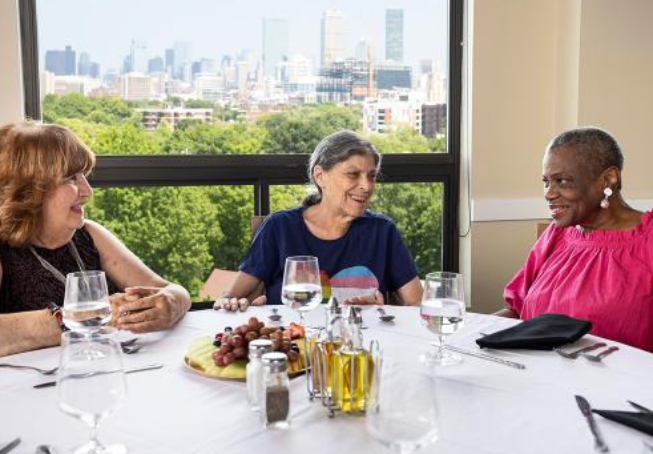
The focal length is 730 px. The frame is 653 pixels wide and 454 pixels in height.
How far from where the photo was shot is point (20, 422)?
124 centimetres

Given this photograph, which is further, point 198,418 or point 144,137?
point 144,137

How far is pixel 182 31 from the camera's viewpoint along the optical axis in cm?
332

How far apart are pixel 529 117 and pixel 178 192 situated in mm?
1657

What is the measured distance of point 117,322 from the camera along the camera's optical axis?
1.76m

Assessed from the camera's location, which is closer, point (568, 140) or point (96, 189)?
point (568, 140)

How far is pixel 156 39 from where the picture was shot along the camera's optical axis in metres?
3.30

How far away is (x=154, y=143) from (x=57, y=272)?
1424 mm

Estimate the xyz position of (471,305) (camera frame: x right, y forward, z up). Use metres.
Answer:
(0.67, 3.40, -0.36)

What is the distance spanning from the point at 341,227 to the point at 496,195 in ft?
3.95

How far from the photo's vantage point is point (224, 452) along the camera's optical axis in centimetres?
111

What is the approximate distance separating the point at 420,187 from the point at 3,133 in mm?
2056

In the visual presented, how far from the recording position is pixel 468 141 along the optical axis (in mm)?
3434

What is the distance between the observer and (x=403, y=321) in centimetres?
190

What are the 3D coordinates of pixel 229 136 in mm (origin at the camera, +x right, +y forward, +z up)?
(-443, 3368, 415)

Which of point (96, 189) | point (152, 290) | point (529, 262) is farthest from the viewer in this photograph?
point (96, 189)

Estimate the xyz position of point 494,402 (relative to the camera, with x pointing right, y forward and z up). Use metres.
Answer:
(0.30, 1.30, -0.31)

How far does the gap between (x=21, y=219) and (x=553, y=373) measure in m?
1.35

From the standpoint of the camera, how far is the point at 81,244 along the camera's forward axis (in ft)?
6.99

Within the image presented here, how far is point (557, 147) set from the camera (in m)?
2.02

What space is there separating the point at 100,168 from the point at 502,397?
2.37m

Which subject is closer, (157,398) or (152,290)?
(157,398)

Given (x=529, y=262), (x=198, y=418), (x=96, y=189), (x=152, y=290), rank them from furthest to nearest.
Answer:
(x=96, y=189) → (x=529, y=262) → (x=152, y=290) → (x=198, y=418)
